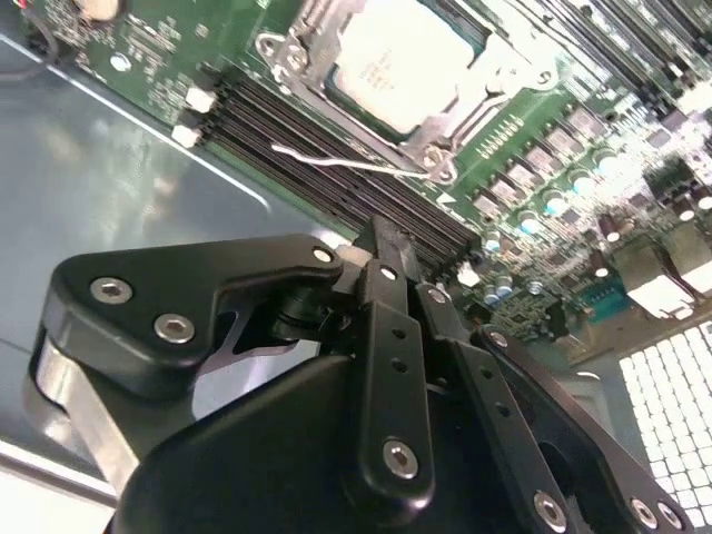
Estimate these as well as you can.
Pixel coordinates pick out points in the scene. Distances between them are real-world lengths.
- Now find how far the spot at (638, 356) is from the spot at (376, 250). Round it. Don't use digits.
- fifteen centimetres
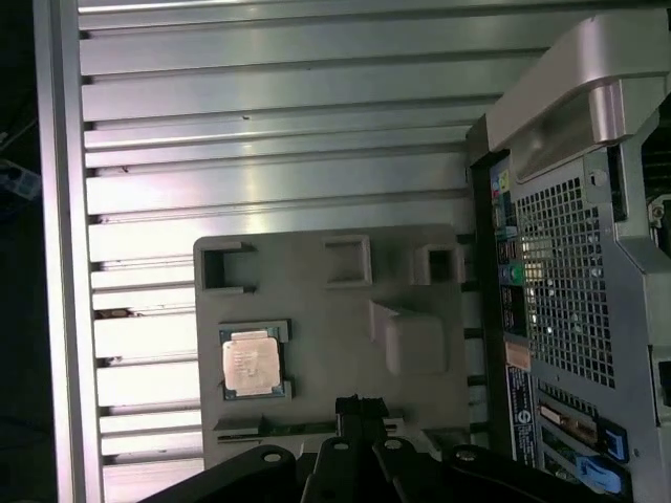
- Now find how far the spot at (496, 235) is from the spot at (210, 293). Round it. Don't use digits.
- twenty-two centimetres
